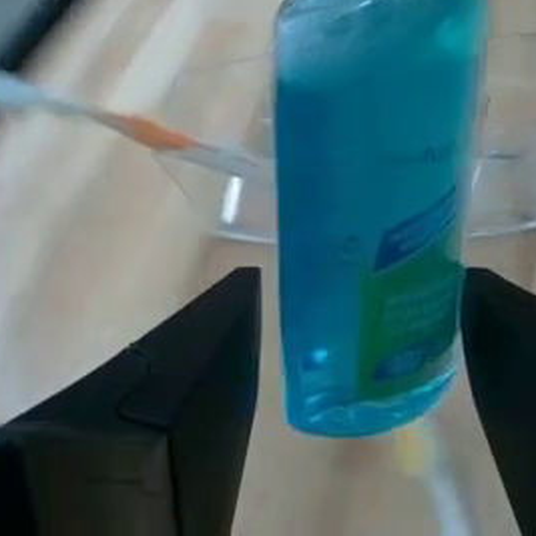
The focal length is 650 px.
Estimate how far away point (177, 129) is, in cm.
43.2
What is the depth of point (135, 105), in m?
0.459
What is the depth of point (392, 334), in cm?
9.4
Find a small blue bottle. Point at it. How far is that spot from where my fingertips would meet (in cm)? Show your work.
Where the fingertips would meet: at (361, 294), depth ≈ 11.0 cm
Small blue bottle: at (382, 17), depth ≈ 7.9 cm
Ahead = object depth − fingertip depth = 7.9 − 11.0 = -3.1 cm
Right of the fingertips ≈ 0.0 cm
Down from the fingertips ≈ -3.9 cm
Distance = √(ahead² + right² + down²) = √((-3.1)² + 0.0² + (-3.9)²) = 5.0 cm
